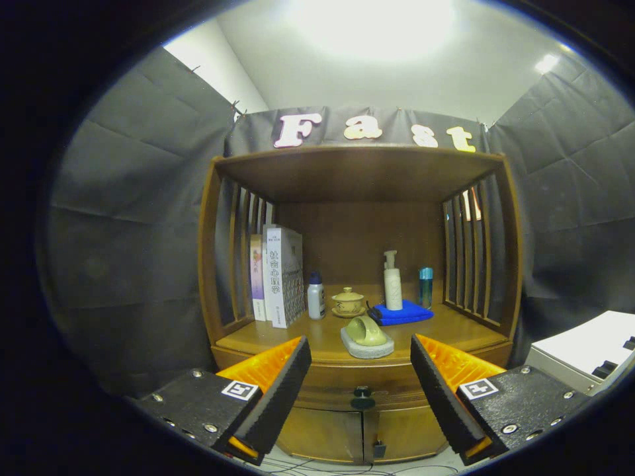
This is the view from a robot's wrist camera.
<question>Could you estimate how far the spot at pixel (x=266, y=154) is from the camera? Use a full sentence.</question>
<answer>The spot at pixel (x=266, y=154) appears at a camera distance of 35.0 centimeters.</answer>
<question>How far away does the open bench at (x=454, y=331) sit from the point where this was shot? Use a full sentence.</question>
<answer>Relative to the camera, the open bench at (x=454, y=331) sits at a depth of 32.8 centimeters.</answer>
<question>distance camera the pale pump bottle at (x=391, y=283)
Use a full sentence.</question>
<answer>In this image, the depth of the pale pump bottle at (x=391, y=283) is roughly 52.1 centimeters.</answer>
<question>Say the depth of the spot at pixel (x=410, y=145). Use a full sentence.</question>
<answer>Judging by eye, the spot at pixel (x=410, y=145) is 30.8 centimeters from the camera.</answer>
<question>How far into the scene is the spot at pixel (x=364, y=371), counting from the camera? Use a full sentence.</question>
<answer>In camera coordinates, the spot at pixel (x=364, y=371) has a depth of 25.8 centimeters.</answer>
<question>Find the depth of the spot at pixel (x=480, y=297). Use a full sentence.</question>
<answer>In camera coordinates, the spot at pixel (x=480, y=297) has a depth of 35.1 centimeters.</answer>
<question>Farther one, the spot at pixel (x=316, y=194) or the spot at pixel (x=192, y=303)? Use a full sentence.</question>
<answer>When the spot at pixel (x=316, y=194) and the spot at pixel (x=192, y=303) are compared by camera distance, the farther is the spot at pixel (x=192, y=303).</answer>
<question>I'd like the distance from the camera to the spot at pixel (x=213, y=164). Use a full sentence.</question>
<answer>The camera sees the spot at pixel (x=213, y=164) at a depth of 36.1 centimeters.</answer>
